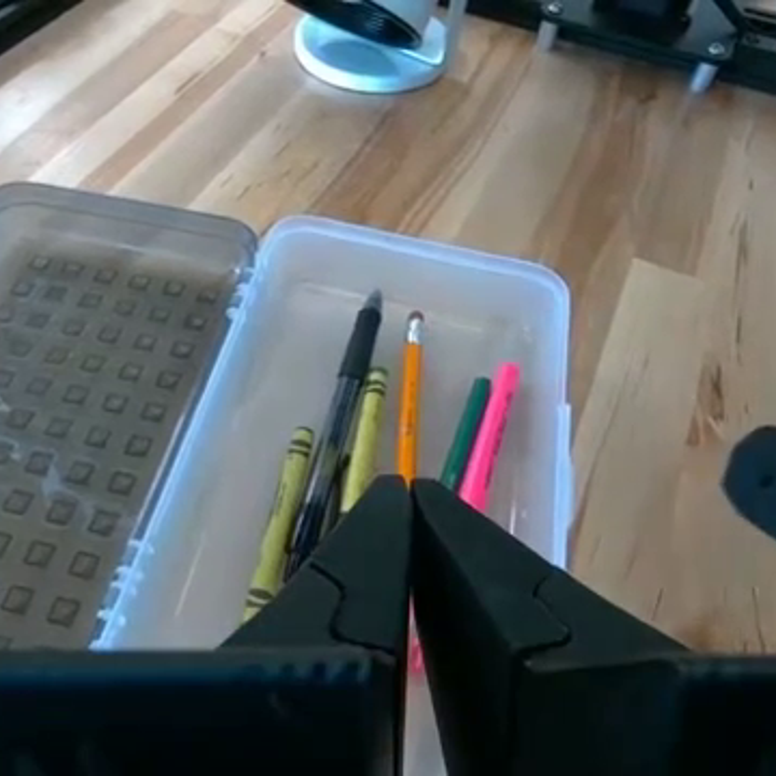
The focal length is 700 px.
Operator: Does the green pencil at [473, 408] have to be shifted right or left in the frame to come in line with the gripper?
Robot: Left.
Operator: Is the orange pencil at [406, 442] positioned on the right or on the left of the yellow pencil at [287, 503], as seen in the image?
Robot: Right.
